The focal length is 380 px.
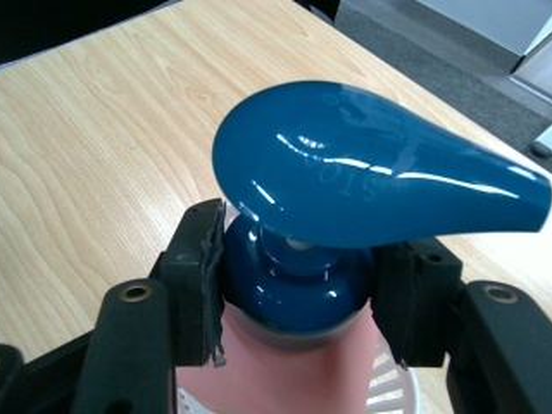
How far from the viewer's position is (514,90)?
137.3cm

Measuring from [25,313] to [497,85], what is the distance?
62.11 inches

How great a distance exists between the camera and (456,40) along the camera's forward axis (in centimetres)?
148.7

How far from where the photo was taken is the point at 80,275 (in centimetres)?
27.1

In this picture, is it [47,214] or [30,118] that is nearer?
[47,214]

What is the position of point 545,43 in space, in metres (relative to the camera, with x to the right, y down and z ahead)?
(1.047, -0.634, 1.492)

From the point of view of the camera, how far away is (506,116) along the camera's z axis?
1.30m

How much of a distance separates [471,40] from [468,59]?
73 mm

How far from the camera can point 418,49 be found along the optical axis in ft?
4.80

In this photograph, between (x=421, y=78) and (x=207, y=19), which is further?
(x=421, y=78)

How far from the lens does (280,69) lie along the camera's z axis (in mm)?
412

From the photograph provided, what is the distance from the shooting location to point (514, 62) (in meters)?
1.38

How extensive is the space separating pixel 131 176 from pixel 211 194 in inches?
2.83

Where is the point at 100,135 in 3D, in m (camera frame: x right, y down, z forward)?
(-0.164, -0.067, 0.344)

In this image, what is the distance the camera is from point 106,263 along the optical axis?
0.28m

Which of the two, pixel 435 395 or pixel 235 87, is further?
pixel 235 87

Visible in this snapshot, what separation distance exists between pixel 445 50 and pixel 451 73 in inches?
5.13
